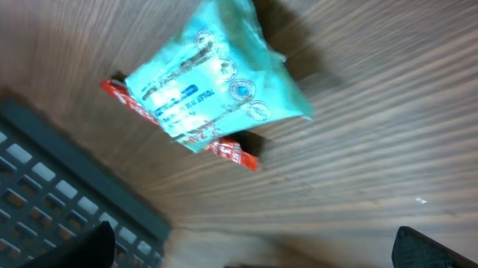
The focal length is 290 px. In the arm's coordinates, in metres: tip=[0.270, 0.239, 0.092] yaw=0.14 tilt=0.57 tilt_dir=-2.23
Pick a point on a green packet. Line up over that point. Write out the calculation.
Green packet: at (213, 86)
Where the gripper would land: (333, 72)
Gap right in the image ≈ -0.059 m
Gap up in the image ≈ -0.007 m
Image right, in the arm's axes = (cos(yaw), sin(yaw)) = (cos(0.14), sin(0.14)) = (0.990, 0.140)
Image up, in the arm's axes = (-sin(yaw), cos(yaw)) = (-0.140, 0.990)
Move = gap right × image right + gap up × image up = -0.059 × (0.990, 0.140) + (-0.007) × (-0.140, 0.990) = (-0.057, -0.015) m
New position = tip + move = (0.270, 0.239) + (-0.057, -0.015) = (0.213, 0.224) m
Length of the move = √((-0.057)² + (-0.015)²) = 0.059 m
Lined up before the move (within 0.02 m)? 0.059 ≥ 0.02, so no
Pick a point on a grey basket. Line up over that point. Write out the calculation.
Grey basket: at (45, 193)
Where the gripper would land: (333, 72)
Gap right in the image ≈ -0.313 m
Gap up in the image ≈ -0.232 m
Image right, in the arm's axes = (cos(yaw), sin(yaw)) = (cos(0.14), sin(0.14)) = (0.990, 0.140)
Image up, in the arm's axes = (-sin(yaw), cos(yaw)) = (-0.140, 0.990)
Move = gap right × image right + gap up × image up = -0.313 × (0.990, 0.140) + (-0.232) × (-0.140, 0.990) = (-0.277, -0.274) m
New position = tip + move = (0.270, 0.239) + (-0.277, -0.274) = (-0.007, -0.035) m
Length of the move = √((-0.277)² + (-0.274)²) = 0.390 m
Lined up before the move (within 0.02 m)? 0.390 ≥ 0.02, so no
